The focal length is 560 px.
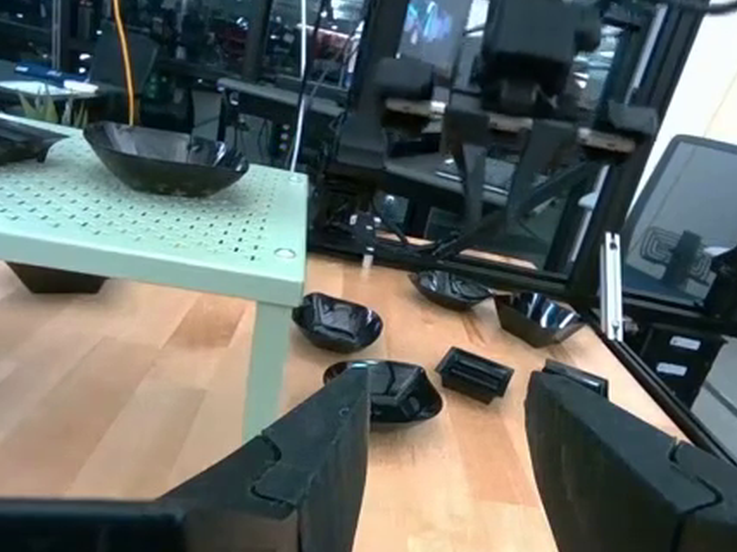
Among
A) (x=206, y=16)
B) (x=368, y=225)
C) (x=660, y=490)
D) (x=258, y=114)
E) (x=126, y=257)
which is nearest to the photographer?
(x=660, y=490)

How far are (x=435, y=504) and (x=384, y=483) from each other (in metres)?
0.03

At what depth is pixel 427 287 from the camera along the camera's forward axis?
69.0 cm

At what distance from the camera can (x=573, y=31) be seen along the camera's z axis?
324 millimetres

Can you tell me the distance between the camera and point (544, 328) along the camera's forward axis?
24.08 inches

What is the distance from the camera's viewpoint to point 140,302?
510 mm

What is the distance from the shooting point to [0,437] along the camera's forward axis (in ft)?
1.03

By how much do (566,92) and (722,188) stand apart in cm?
94.5

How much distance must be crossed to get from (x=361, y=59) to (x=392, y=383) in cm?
42.3

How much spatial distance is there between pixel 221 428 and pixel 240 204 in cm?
14.6

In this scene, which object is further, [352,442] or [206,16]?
[206,16]

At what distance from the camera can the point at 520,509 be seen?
13.69 inches

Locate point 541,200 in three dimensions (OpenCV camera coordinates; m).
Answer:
(0.225, -0.097, 0.723)

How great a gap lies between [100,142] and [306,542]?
12.12 inches

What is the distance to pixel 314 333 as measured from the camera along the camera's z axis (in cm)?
49.1

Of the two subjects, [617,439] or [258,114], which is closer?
[617,439]

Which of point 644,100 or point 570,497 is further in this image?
point 644,100

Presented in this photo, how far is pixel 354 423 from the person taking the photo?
0.281 ft

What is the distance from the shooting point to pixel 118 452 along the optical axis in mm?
324

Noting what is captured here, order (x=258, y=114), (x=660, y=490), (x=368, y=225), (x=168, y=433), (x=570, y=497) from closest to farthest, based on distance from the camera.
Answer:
1. (x=660, y=490)
2. (x=570, y=497)
3. (x=168, y=433)
4. (x=368, y=225)
5. (x=258, y=114)

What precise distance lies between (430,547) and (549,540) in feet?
0.26

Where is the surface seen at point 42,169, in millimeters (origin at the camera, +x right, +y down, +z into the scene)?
(-179, -58, 312)

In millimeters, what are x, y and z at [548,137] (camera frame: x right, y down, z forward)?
(117, -90, 362)
